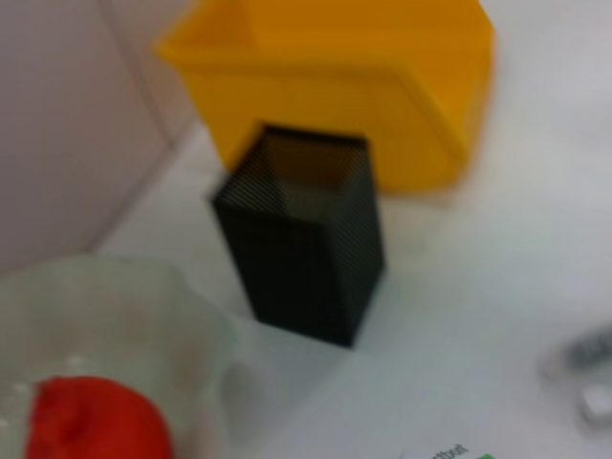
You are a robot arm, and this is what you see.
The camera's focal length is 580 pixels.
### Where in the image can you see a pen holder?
(306,240)

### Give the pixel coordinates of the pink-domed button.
Not in this picture

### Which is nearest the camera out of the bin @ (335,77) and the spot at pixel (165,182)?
The bin @ (335,77)

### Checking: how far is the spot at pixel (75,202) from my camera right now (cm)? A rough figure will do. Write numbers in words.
Forty-five centimetres

